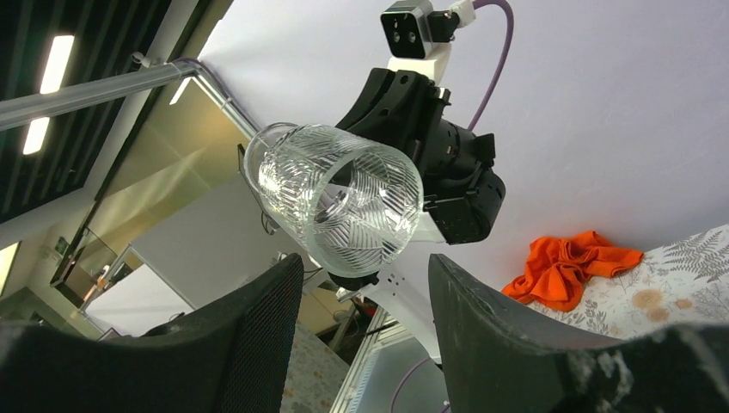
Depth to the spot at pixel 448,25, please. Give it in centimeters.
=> Approx. 30.1 centimeters
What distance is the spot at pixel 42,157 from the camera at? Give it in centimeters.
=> Approx. 303.7 centimeters
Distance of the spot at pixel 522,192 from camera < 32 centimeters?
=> No
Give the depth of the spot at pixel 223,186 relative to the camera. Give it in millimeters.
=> Approx. 2766 millimeters
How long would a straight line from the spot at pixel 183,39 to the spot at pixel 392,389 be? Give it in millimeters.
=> Approx. 2777 millimeters
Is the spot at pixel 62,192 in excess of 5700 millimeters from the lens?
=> No
